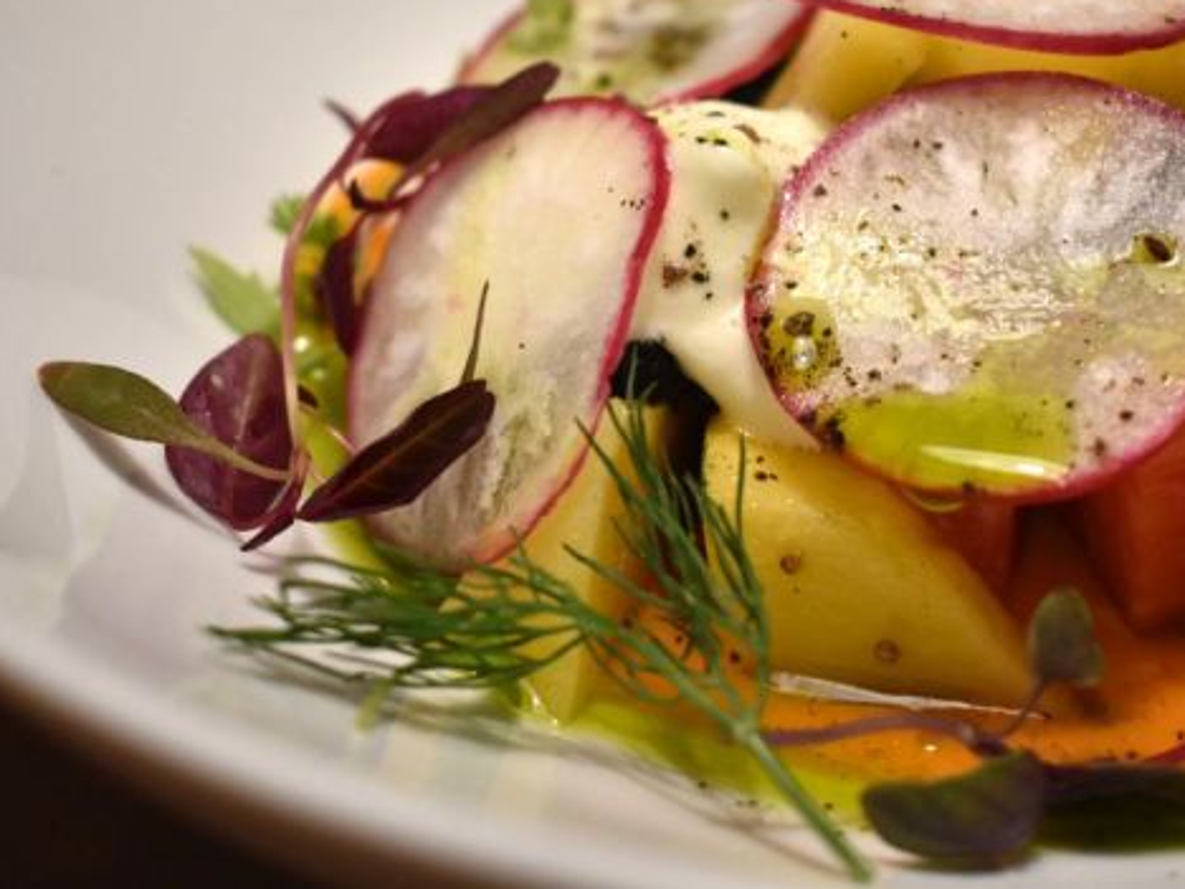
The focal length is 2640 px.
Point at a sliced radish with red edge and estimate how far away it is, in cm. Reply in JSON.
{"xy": [1014, 282], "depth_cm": 19.2}
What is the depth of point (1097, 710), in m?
0.19
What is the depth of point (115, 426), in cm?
18.8
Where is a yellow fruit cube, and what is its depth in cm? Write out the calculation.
Position in the image: (862, 578)
Edge pixels: (705, 444), (1014, 705)
Size in the image = √((1014 − 705)² + (705 − 444)²) = 404 px
Real size ≈ 2.9 cm
Distance = focal length × real size ÷ size in the image = 2640 × 2.9 ÷ 404 = 19.0 cm
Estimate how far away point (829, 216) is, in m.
0.20
